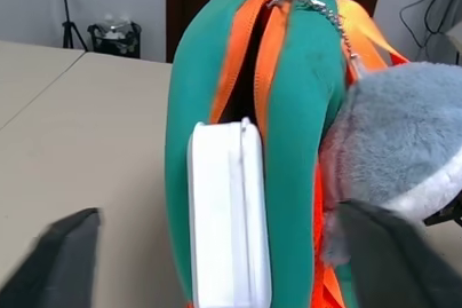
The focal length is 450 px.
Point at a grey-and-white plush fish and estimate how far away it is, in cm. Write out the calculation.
Position in the image: (408, 137)
Endpoints: (358, 78), (429, 216)
Span in the image = √((429 - 358)² + (216 - 78)²) = 155 px
Real span ≈ 7.2 cm
Distance = focal length · real span / span in the image = 450 · 7.2 / 155 = 20.9 cm
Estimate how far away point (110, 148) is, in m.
0.550
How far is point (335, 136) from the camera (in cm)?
20.7
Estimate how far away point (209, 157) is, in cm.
18.8
